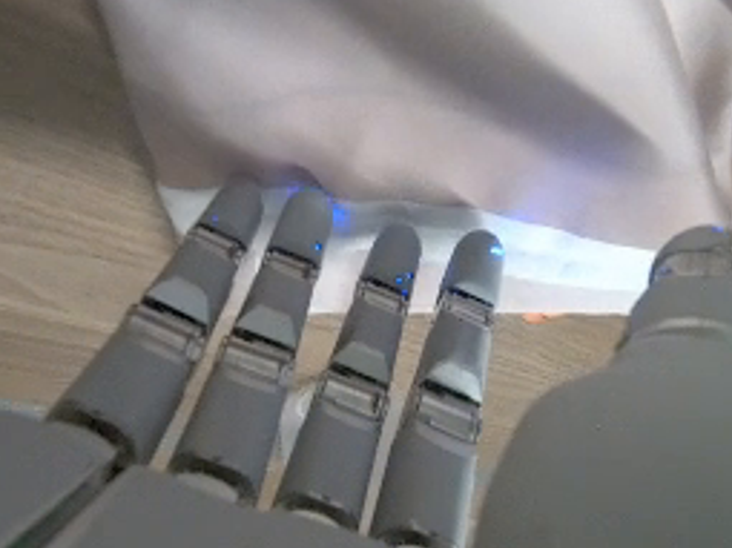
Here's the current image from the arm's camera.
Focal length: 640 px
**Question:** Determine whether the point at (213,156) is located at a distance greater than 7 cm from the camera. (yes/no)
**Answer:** yes

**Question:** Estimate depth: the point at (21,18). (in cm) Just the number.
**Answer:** 15.8

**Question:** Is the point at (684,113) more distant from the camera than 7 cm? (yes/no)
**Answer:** yes

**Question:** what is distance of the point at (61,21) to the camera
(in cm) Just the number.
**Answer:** 16.0

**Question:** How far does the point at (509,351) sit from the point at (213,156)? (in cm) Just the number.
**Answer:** 21.3

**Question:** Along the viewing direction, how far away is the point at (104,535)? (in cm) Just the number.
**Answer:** 6.1

